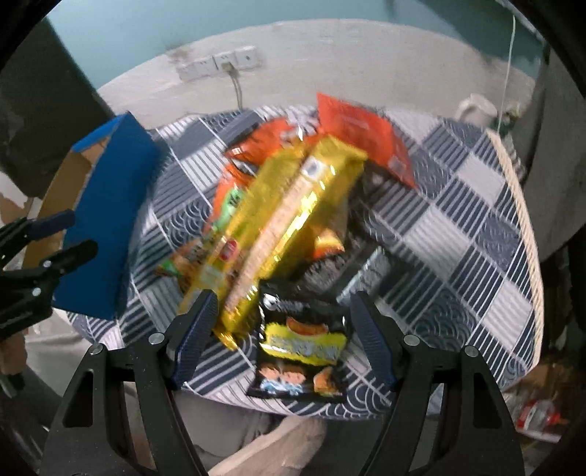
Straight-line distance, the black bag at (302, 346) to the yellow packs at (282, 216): 10.6 cm.
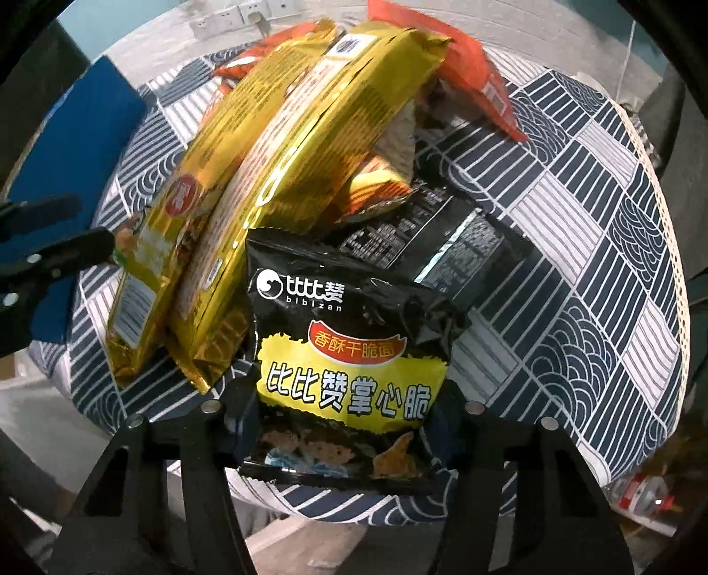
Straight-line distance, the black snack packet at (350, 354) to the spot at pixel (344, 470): 4.0 cm.
